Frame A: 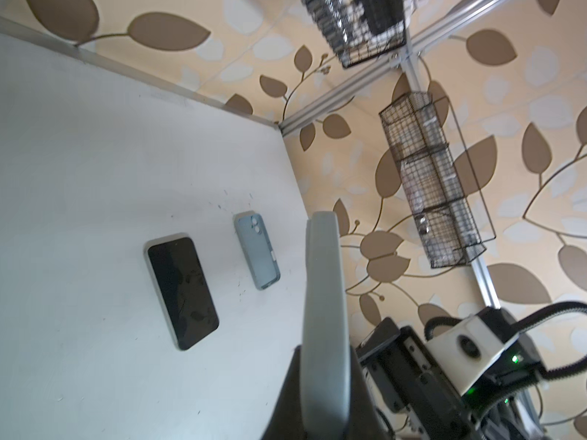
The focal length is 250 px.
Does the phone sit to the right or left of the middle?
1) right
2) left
2
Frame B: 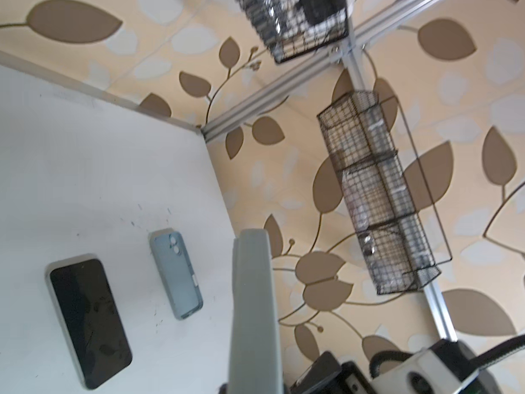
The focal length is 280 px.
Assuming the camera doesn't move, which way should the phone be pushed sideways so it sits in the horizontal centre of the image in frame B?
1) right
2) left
1
